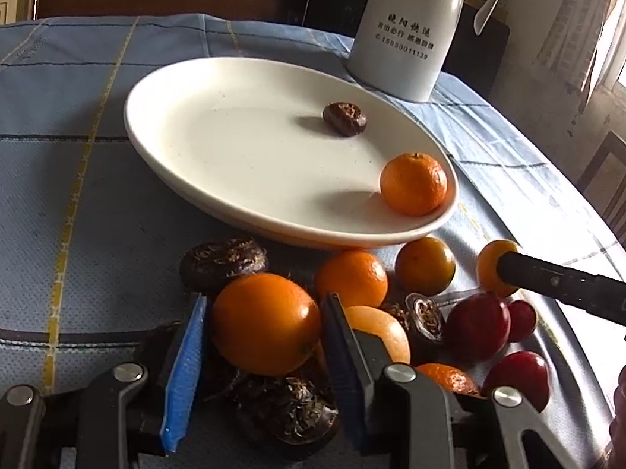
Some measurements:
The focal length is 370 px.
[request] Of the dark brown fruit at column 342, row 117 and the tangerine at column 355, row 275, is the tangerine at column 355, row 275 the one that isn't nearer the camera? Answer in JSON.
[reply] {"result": "no"}
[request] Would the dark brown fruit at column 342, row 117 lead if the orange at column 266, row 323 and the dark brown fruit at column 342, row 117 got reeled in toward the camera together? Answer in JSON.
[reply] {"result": "no"}
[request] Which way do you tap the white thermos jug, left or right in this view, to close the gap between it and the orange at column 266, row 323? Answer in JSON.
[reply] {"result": "left"}
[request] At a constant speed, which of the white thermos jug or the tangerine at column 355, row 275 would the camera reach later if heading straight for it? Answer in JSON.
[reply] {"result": "the white thermos jug"}
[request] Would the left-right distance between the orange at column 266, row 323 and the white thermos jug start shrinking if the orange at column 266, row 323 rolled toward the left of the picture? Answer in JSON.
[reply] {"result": "no"}
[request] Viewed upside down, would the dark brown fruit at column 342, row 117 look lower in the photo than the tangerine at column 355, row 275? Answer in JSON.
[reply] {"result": "yes"}
